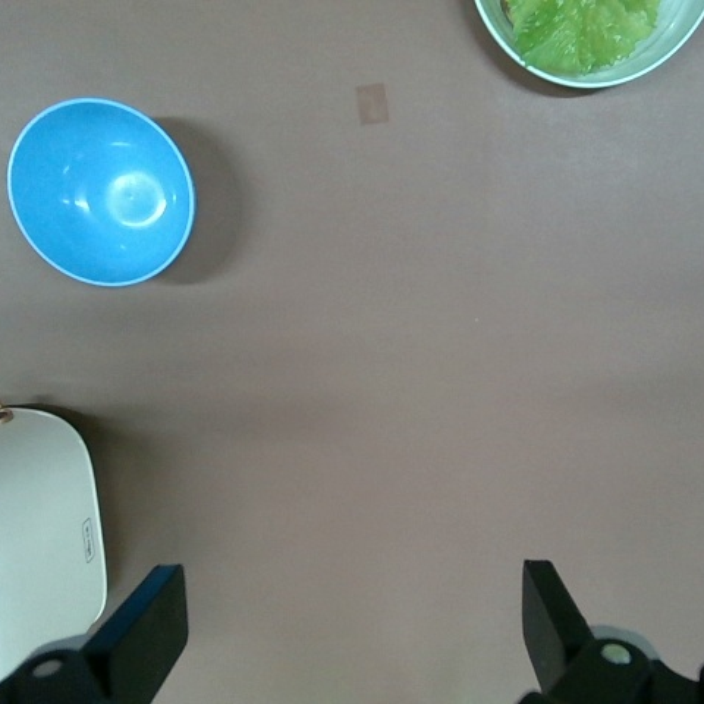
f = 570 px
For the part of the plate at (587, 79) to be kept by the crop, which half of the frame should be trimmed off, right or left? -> left
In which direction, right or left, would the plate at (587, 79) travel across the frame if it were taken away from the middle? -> right
